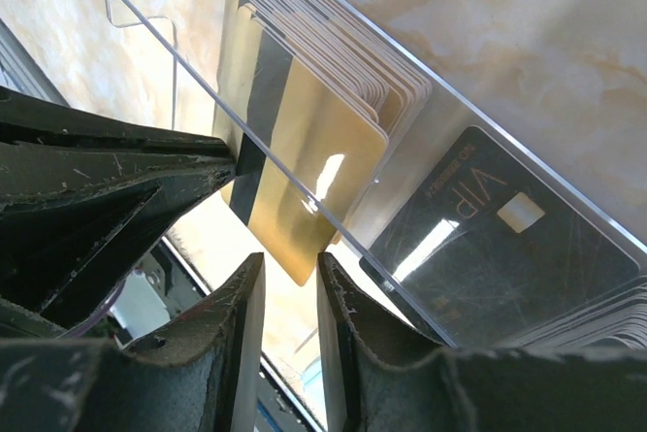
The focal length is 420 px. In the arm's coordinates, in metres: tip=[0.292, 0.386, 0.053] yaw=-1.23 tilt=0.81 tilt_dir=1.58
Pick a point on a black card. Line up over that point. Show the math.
Black card: at (500, 259)
Where the gripper would land: (301, 252)
Gap right in the picture ≈ 0.057 m
Gap up in the picture ≈ 0.017 m
Picture right, in the arm's axes = (cos(yaw), sin(yaw)) = (cos(-1.23), sin(-1.23)) = (0.334, -0.942)
Picture up, in the arm's axes = (-sin(yaw), cos(yaw)) = (0.942, 0.334)
Move = gap right · picture right + gap up · picture up = 0.057 · (0.334, -0.942) + 0.017 · (0.942, 0.334) = (0.035, -0.048) m
New position = tip + move = (0.292, 0.386) + (0.035, -0.048) = (0.327, 0.338) m
Length of the move = √(0.035² + (-0.048)²) = 0.059 m
Lined up before moving (within 0.02 m)? 0.059 ≥ 0.02, so no
